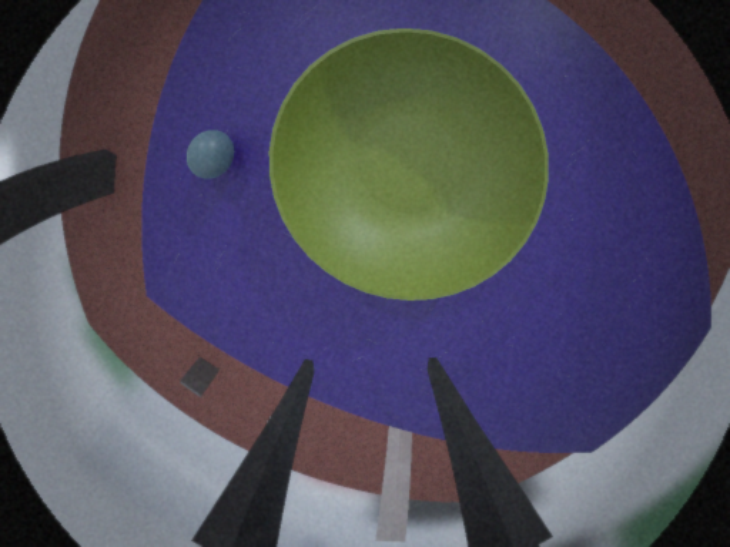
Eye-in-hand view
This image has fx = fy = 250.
If I'm the end effector, what's the offset to the bowl at (408, 164) from my fingertips? -> right by 0.028 metres, then up by 0.126 metres, then forward by 0.064 metres
How far is the ball at (210, 154) from where the fingertips are? -> 0.196 metres
left or right of the gripper, the surface at (446, 128)? -> right
Would moving the gripper 0.032 metres in its pointing direction leave it still before the surface at (446, 128)? -> yes
